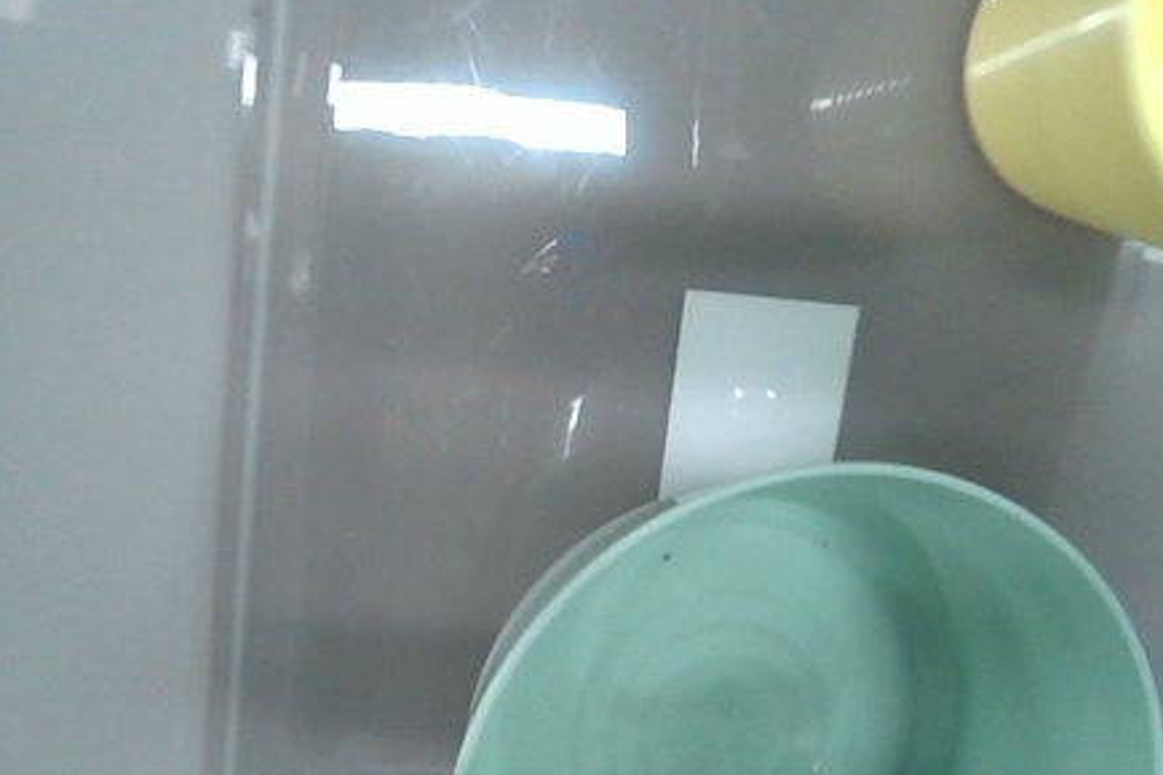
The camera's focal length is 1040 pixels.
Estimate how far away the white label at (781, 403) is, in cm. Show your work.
Real span: about 3.6 cm
Edges: (673, 390), (843, 411)
Span in pixels = sqrt((843 - 673)^2 + (411 - 390)^2) = 171 px
Depth = focal length * real span / span in pixels = 1040 * 3.6 / 171 = 21.9 cm
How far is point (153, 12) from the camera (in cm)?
20.2
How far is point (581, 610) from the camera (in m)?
0.203
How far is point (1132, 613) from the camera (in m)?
0.224
